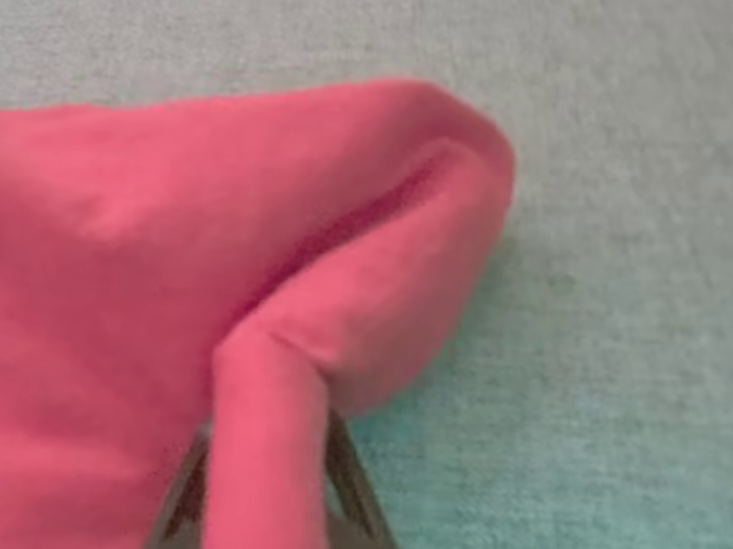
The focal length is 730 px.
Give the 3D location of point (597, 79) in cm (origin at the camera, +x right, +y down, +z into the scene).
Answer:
(4.5, -3.9, 16.0)

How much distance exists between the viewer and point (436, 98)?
11.0cm

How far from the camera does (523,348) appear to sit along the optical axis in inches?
4.63

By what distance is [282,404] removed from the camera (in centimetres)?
8.1

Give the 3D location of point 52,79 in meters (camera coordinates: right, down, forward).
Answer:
(-0.075, -0.047, 0.173)

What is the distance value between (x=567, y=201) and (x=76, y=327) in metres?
0.088

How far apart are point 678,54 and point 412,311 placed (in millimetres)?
99

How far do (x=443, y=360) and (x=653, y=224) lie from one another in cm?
4.5

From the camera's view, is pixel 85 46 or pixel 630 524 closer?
pixel 630 524

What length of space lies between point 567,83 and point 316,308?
9.2 cm

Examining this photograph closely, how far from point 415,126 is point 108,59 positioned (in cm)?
10.3

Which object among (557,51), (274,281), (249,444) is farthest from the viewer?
(557,51)

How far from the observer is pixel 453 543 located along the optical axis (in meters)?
0.098

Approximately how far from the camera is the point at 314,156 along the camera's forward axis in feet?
0.328

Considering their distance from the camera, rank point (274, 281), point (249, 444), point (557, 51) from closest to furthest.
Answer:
point (249, 444)
point (274, 281)
point (557, 51)

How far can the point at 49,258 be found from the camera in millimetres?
91

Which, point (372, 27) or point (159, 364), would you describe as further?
point (372, 27)

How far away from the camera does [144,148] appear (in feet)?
0.326

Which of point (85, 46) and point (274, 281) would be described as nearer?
point (274, 281)

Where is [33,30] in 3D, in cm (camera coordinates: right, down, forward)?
(-8.8, -6.5, 19.1)

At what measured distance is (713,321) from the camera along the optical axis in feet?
0.394

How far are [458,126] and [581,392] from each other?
0.142 feet

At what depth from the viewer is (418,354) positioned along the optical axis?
10.7 centimetres
